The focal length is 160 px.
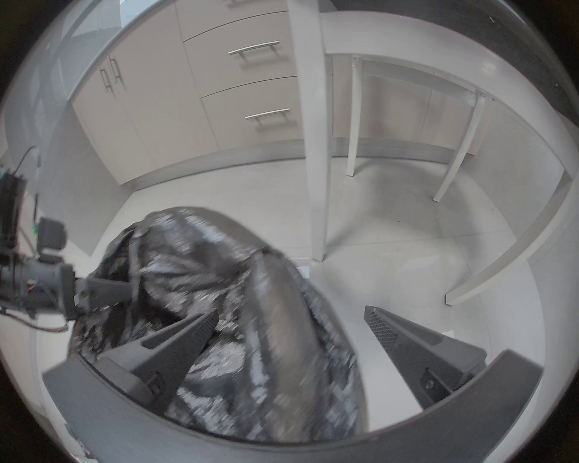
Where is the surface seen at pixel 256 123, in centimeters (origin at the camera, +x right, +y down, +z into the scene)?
(-11.9, -39.0, 49.2)

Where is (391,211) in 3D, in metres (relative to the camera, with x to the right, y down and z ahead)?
(0.306, -0.060, 0.418)

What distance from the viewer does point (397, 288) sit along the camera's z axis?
28.8cm

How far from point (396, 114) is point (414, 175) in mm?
256

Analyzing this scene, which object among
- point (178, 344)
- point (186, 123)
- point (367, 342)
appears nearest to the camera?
point (178, 344)

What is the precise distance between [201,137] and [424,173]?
3.121ft

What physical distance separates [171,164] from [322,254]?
2.759 ft

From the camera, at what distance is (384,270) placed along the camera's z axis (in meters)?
0.317

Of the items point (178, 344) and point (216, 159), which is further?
point (216, 159)

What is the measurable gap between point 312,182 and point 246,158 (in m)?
0.579

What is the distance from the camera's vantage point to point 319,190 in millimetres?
200

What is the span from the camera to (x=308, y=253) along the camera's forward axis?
37.1 centimetres

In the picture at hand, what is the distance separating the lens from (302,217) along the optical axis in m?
0.442

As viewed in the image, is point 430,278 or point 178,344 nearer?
point 178,344

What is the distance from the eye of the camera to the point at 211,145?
55.0 centimetres

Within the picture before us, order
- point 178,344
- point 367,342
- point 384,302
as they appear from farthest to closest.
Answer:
point 384,302 → point 367,342 → point 178,344

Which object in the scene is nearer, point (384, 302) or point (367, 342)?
point (367, 342)

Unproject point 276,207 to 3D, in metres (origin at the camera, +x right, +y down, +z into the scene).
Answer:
(-0.040, -0.075, 0.480)

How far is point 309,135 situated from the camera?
0.482 ft

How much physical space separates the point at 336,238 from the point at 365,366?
0.943ft

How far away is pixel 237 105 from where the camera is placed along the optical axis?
434 mm

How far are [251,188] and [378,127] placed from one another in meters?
0.529

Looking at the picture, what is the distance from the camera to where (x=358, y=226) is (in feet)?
1.311
